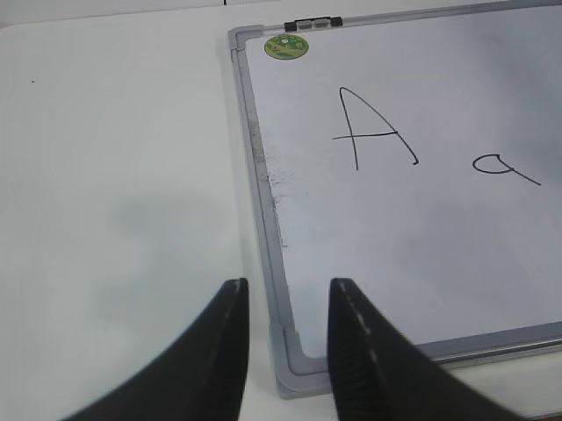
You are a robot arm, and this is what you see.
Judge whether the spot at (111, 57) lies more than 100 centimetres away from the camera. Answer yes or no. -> No
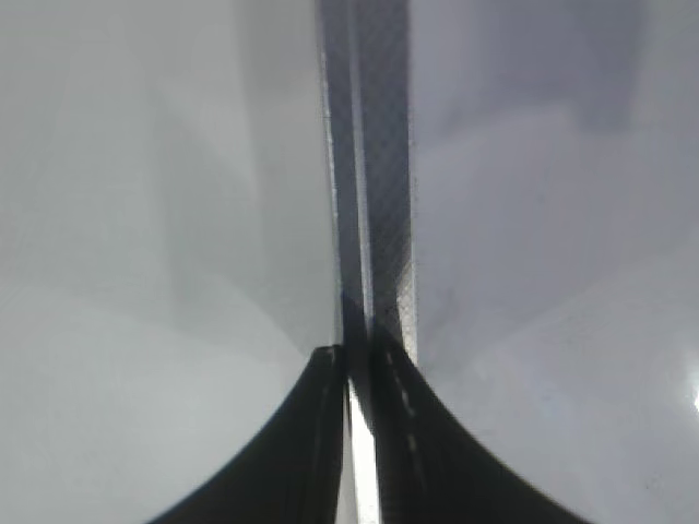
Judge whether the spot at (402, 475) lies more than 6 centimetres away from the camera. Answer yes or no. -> Yes
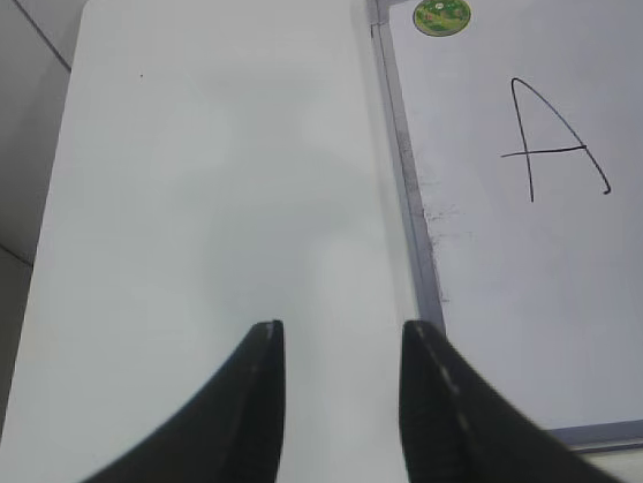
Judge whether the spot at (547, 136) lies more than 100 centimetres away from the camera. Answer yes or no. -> No
